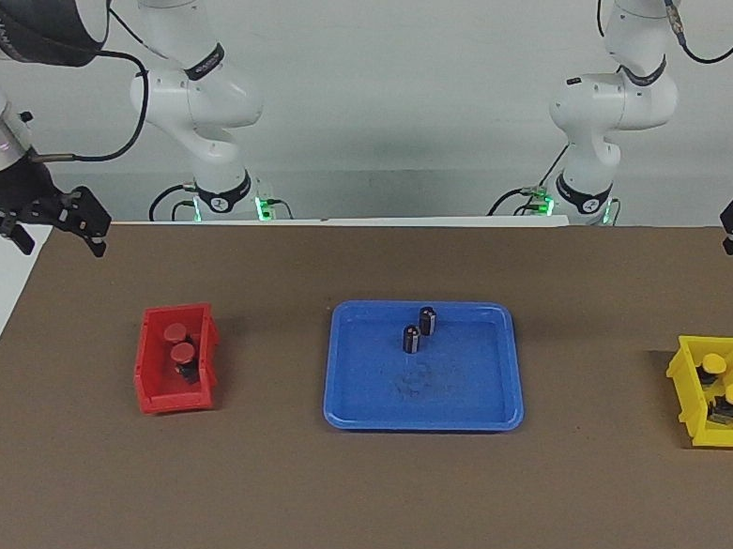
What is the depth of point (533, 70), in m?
1.625
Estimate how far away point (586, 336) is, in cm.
108.1
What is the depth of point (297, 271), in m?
1.168
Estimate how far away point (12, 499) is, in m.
0.883
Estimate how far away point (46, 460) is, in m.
0.922
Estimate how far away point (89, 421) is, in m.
0.965
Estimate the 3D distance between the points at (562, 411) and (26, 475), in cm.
87.6
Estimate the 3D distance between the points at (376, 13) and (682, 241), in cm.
95.5
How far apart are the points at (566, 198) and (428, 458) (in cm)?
71.6
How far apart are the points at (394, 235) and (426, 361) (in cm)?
32.8
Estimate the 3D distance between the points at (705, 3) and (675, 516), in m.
1.349
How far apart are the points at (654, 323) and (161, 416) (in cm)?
90.9
